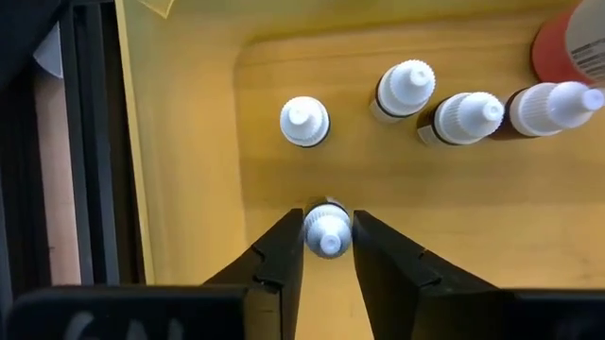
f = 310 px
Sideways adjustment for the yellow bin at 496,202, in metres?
Probably 0.076 metres to the right.
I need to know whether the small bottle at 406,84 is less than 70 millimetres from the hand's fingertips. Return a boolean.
true
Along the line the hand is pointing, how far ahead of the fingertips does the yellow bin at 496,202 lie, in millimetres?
About 28 millimetres along the axis.
